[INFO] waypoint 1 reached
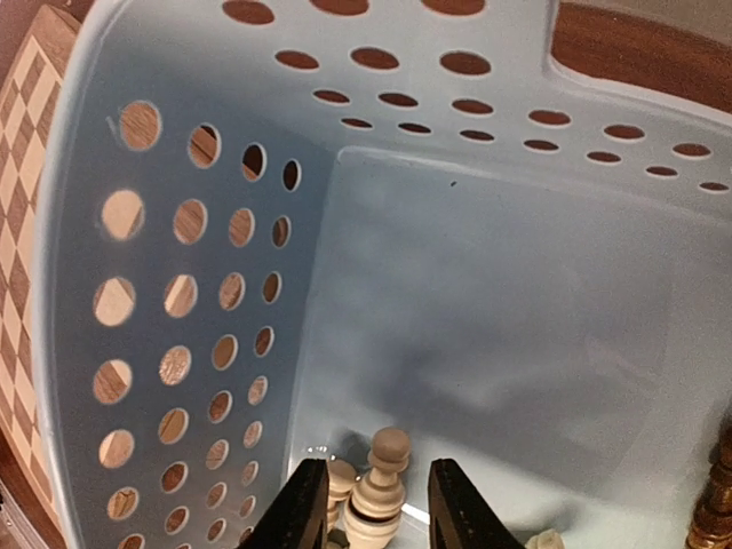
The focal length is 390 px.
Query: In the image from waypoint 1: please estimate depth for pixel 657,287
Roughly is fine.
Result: approximately 8 cm
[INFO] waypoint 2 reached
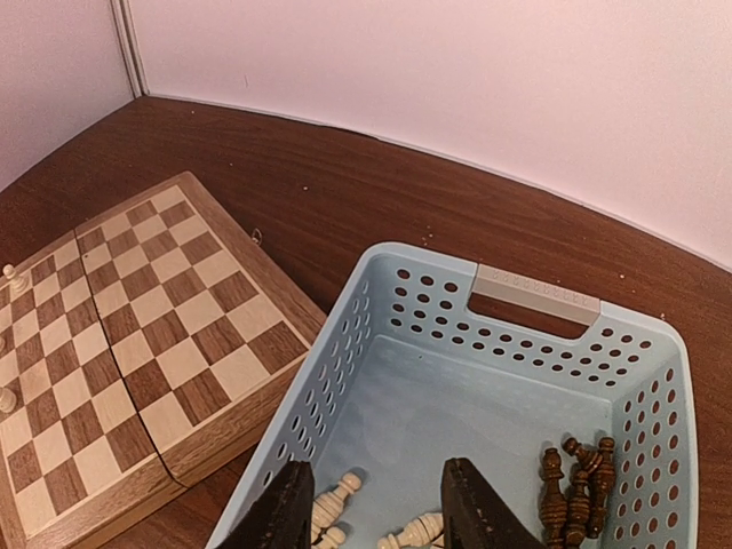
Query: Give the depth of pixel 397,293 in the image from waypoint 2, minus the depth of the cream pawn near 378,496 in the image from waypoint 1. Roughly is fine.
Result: 15 cm
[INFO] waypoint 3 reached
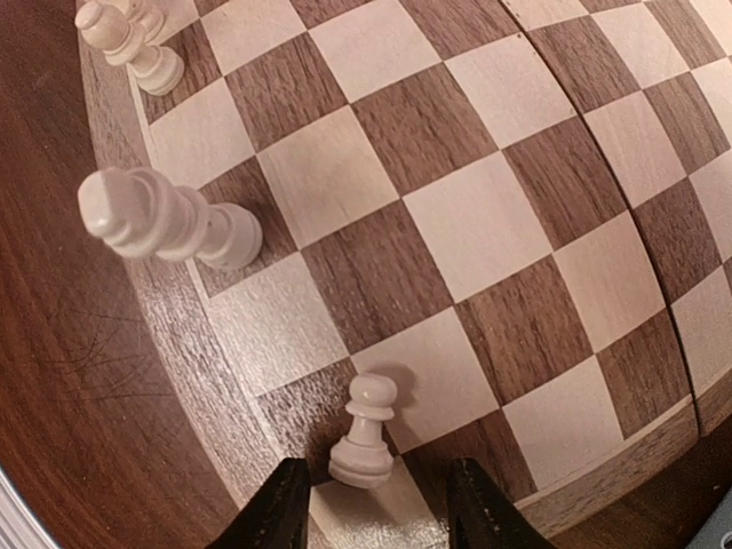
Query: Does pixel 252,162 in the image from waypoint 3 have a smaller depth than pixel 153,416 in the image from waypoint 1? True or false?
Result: false
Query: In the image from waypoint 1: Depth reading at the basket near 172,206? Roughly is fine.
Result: approximately 6 cm
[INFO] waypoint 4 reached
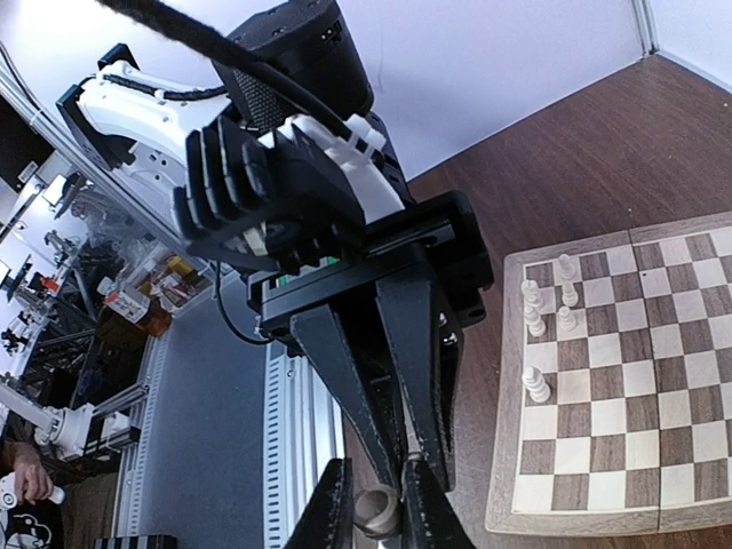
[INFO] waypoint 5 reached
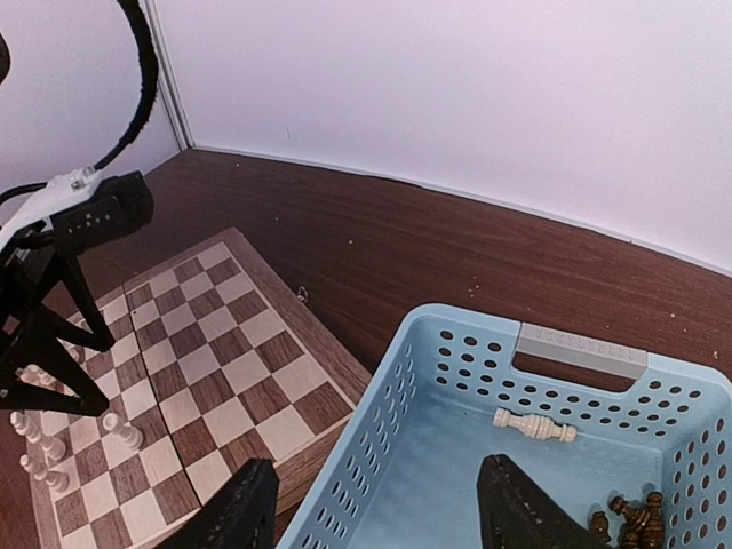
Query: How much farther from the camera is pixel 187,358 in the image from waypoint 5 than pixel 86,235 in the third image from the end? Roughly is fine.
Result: 15 cm
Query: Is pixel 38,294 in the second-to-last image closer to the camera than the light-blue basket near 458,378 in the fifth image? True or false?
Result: false
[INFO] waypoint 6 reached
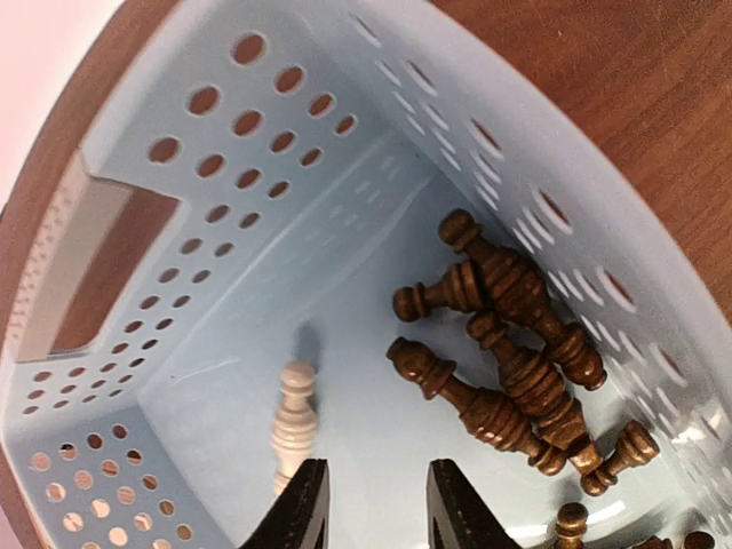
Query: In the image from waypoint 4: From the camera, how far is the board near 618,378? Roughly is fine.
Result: approximately 27 cm
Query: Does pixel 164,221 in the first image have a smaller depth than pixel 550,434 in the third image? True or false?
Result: true
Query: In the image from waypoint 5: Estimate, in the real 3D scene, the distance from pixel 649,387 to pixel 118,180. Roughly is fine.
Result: approximately 30 cm
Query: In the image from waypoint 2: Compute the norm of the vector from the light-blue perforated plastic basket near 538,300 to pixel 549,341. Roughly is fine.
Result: approximately 4 cm
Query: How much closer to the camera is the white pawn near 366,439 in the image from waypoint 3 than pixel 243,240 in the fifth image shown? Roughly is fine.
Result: 31 cm
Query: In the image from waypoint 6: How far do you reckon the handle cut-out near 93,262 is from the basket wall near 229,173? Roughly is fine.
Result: approximately 5 cm
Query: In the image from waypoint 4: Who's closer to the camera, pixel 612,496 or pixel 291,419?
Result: pixel 612,496
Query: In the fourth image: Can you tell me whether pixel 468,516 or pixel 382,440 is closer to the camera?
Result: pixel 382,440
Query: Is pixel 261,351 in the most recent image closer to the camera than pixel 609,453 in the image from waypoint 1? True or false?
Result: false
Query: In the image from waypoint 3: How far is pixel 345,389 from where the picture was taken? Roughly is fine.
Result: approximately 10 cm
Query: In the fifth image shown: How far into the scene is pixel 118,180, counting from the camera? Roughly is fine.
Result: approximately 15 cm
